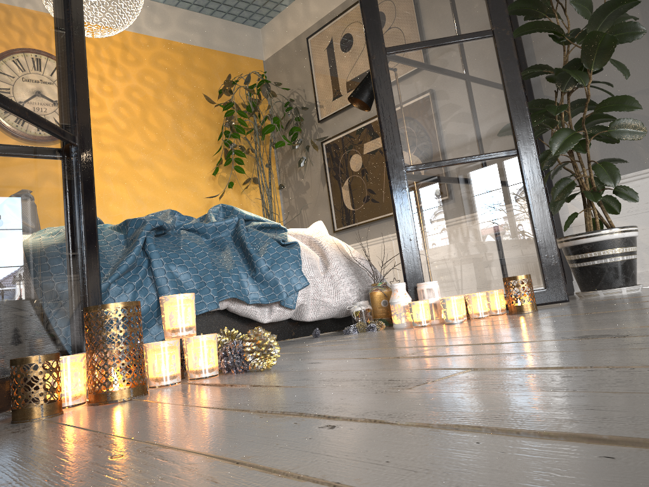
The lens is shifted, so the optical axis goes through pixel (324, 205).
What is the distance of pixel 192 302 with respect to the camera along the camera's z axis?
4.23 ft

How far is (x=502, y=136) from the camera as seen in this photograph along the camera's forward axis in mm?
2417

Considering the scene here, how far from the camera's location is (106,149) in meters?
4.40

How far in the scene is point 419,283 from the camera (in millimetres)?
2213

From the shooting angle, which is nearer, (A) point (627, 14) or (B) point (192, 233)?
(B) point (192, 233)

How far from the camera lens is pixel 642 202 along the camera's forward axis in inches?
116

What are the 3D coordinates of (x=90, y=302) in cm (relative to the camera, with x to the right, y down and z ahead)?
(-61, 25, 146)

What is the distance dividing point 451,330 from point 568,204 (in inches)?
73.6

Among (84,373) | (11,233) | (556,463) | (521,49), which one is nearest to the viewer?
(556,463)

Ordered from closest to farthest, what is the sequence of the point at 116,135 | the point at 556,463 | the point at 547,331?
the point at 556,463 < the point at 547,331 < the point at 116,135

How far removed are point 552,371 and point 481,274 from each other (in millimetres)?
1632

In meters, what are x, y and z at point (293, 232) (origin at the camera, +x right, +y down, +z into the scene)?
(-0.16, 0.14, 2.86)

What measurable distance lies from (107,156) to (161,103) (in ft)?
2.31

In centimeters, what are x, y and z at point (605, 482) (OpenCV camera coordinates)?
(17, 16, 33)

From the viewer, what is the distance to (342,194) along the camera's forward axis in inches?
185

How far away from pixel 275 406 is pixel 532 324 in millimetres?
1016

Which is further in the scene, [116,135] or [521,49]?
[116,135]

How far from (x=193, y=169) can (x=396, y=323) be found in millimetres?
3091

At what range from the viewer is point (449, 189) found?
2.40 metres

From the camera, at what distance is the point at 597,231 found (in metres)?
2.52

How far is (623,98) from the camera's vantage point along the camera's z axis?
2361 millimetres

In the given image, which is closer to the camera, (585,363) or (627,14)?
(585,363)

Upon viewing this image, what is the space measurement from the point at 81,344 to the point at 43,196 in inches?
15.0
